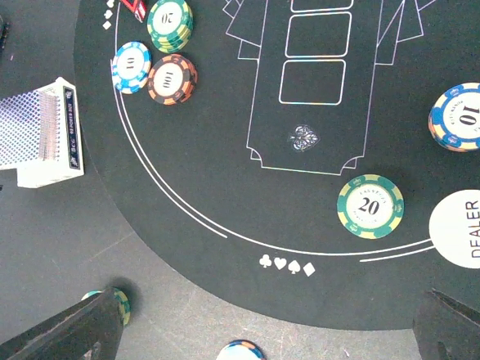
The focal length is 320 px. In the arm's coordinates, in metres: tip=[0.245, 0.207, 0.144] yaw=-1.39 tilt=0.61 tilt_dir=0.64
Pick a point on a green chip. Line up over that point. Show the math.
Green chip: pixel (370, 200)
Where the gripper would land: (323, 261)
Gap right in the picture ≈ 0.032 m
Gap up in the picture ≈ 0.041 m
Picture right, in the arm's axes = (cos(yaw), sin(yaw)) = (cos(-1.39), sin(-1.39)) = (0.180, -0.984)
Picture up, in the arm's axes = (-sin(yaw), cos(yaw)) = (0.984, 0.180)
Move = gap right · picture right + gap up · picture up = 0.032 · (0.180, -0.984) + 0.041 · (0.984, 0.180) = (0.046, -0.024) m
New position = tip + move = (0.245, 0.207) + (0.046, -0.024) = (0.291, 0.183) m
Length of the move = √(0.046² + (-0.024)²) = 0.052 m
Lined up to begin with (within 0.02 m)? 0.052 ≥ 0.02, so no
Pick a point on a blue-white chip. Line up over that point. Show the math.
Blue-white chip: pixel (132, 60)
Where the gripper would land: (323, 261)
Gap right in the picture ≈ -0.162 m
Gap up in the picture ≈ 0.169 m
Picture right, in the arm's axes = (cos(yaw), sin(yaw)) = (cos(-1.39), sin(-1.39)) = (0.180, -0.984)
Picture up, in the arm's axes = (-sin(yaw), cos(yaw)) = (0.984, 0.180)
Move = gap right · picture right + gap up · picture up = -0.162 · (0.180, -0.984) + 0.169 · (0.984, 0.180) = (0.137, 0.190) m
New position = tip + move = (0.245, 0.207) + (0.137, 0.190) = (0.382, 0.397) m
Length of the move = √(0.137² + 0.190²) = 0.234 m
Lined up to begin with (within 0.02 m)? 0.234 ≥ 0.02, so no
